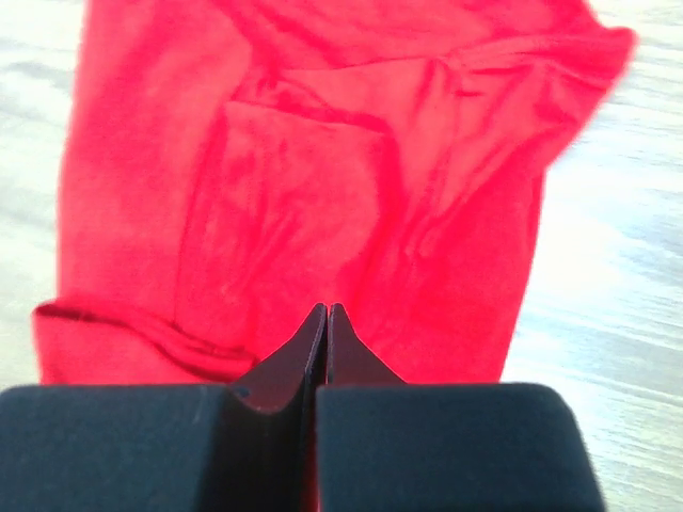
1. Which object lies further away from the lens, pixel (202,335) or pixel (641,106)?
pixel (202,335)
2. Along the viewing direction, how far away is pixel (259,197) in inches? Number only.
9.0
3. How far does the camera sit from the wrinkled red t-shirt at (321,192) in inches? Number only.
8.8
4. Distance of pixel (654,290) from the lens in inches? Number only.
8.1
5. Pixel (629,149) is less than 20 inches from camera, true? Return a boolean.
True
6. The wrinkled red t-shirt at (321,192) and pixel (641,106): distance in inches? Number only.
6.3
7. pixel (164,106) further than 20 inches from cam
Return a boolean.
False
